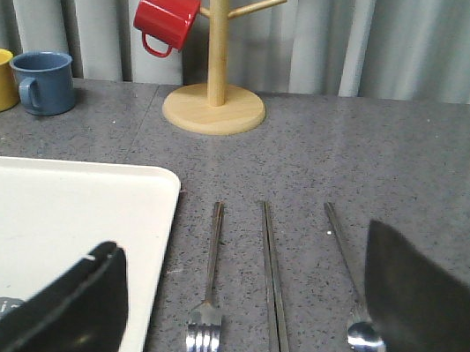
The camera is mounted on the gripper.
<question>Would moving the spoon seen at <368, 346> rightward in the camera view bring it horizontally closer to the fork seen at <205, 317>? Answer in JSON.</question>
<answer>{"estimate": "no"}</answer>
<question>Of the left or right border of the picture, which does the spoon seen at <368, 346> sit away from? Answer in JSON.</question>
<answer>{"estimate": "left"}</answer>
